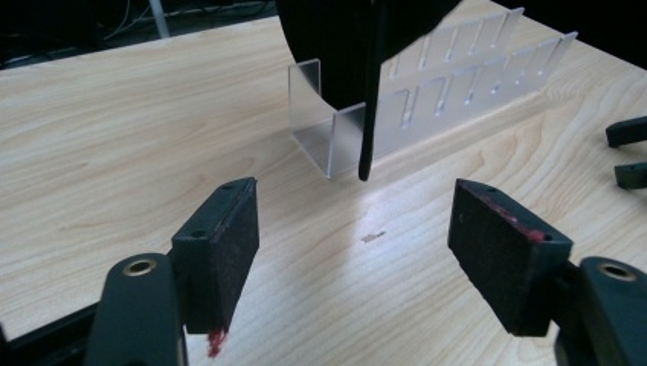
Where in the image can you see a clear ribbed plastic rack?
(426, 107)

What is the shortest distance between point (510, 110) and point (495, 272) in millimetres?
468

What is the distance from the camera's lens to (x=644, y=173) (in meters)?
0.361

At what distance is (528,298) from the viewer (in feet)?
0.242

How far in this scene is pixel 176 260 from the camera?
71 mm

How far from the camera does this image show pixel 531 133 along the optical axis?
0.443 meters

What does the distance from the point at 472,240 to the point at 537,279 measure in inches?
0.92

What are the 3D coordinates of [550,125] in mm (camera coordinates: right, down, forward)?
(314, -80, 457)

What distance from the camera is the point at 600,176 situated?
39.7cm

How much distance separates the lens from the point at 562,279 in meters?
0.071

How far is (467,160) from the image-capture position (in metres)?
0.402

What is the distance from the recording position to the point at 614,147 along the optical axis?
43.0cm

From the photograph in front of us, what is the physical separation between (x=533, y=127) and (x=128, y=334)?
20.50 inches

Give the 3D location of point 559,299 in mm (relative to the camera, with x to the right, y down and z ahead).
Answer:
(51, 25, 71)
